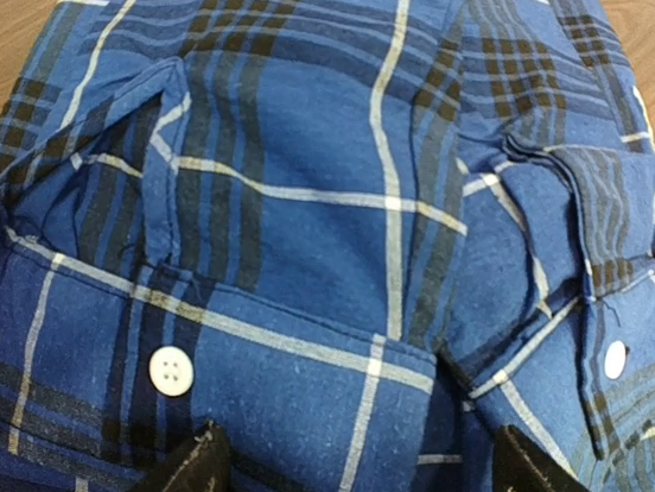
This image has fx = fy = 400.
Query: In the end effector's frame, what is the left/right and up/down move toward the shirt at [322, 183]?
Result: left: 0.010 metres, up: 0.059 metres
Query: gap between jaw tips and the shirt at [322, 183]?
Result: approximately 0.069 metres
